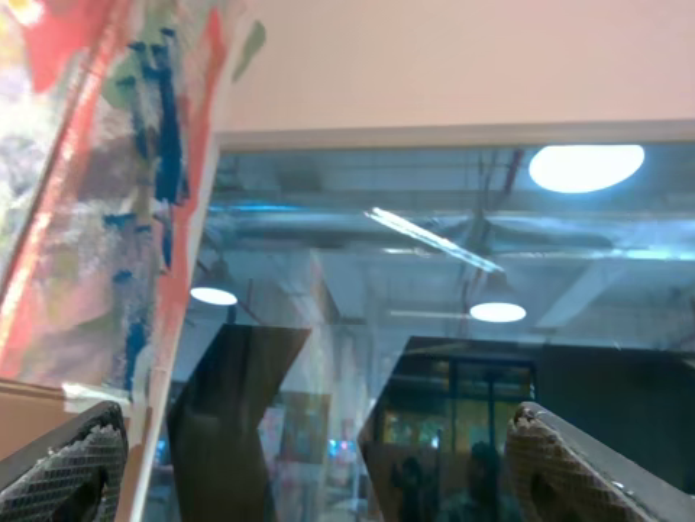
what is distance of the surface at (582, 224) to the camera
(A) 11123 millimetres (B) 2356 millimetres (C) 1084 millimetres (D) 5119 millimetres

C

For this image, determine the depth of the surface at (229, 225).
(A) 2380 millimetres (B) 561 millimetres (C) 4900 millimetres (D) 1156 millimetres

D

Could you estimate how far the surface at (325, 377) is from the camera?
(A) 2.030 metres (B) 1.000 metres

B

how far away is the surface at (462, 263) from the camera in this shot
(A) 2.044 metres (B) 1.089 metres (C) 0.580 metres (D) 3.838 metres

B

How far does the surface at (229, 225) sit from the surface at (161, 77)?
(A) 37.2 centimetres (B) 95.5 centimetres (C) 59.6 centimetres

A

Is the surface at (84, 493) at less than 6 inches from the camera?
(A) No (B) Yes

B

